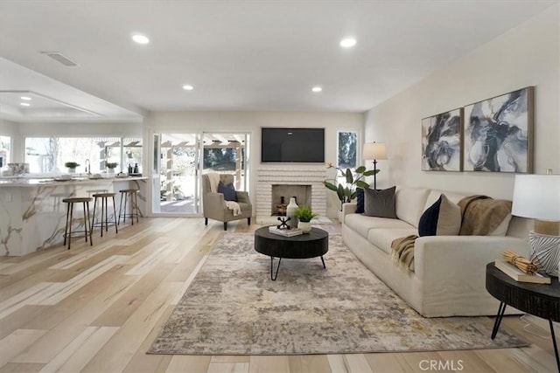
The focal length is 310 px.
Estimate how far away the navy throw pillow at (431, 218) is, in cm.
263.9
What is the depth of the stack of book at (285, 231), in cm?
334.7
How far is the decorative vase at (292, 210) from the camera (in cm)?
354.1
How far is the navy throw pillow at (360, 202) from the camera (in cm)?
455.9
